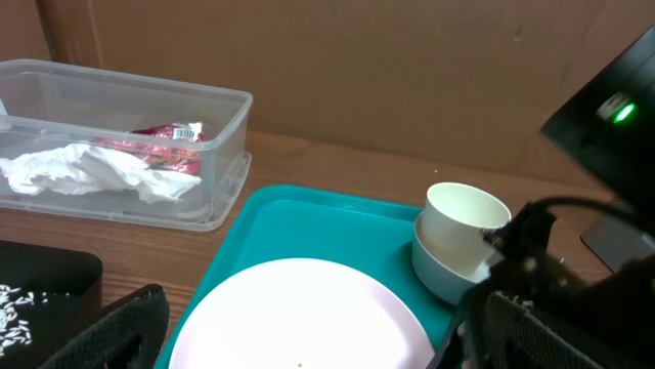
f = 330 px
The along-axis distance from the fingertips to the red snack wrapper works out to 9 inches.
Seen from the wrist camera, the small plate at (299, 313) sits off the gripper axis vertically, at 6 inches down.
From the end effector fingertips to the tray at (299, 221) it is 12 inches.
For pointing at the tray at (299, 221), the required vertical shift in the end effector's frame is down.
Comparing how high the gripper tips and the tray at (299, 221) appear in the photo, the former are lower.
